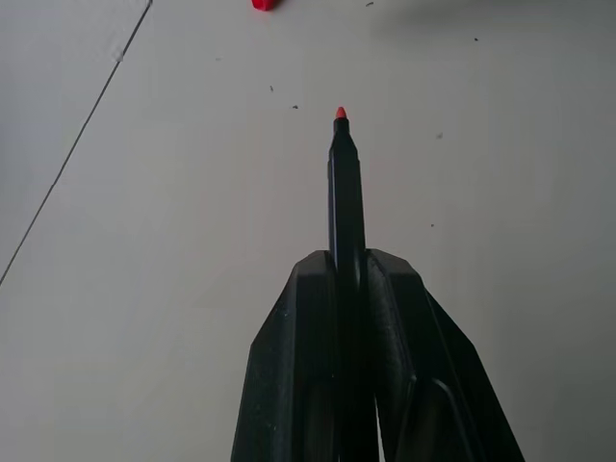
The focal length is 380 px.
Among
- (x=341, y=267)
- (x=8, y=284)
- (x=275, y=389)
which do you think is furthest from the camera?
(x=8, y=284)

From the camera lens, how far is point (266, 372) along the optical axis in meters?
0.06

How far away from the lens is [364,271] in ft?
0.28

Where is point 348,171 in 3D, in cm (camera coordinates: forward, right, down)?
(9.9, 1.1, -1.6)

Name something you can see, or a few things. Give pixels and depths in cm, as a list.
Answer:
- marker (346, 203): 9.5 cm

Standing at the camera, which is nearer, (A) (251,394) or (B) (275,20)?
(A) (251,394)

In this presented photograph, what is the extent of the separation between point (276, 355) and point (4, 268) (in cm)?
21.3

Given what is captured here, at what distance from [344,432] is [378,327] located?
0.02 m

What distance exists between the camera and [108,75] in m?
0.25

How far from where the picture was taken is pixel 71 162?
0.737ft

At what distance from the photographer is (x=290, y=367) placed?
5.9 centimetres

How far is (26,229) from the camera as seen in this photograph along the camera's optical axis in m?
0.21

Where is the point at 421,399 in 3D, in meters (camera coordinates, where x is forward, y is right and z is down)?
(0.059, 0.018, 0.026)

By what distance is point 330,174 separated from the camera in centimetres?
10.1

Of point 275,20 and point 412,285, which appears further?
point 275,20

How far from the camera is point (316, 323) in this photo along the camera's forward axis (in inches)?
2.56

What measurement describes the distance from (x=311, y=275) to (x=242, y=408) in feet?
0.09

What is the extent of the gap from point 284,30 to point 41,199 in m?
0.18
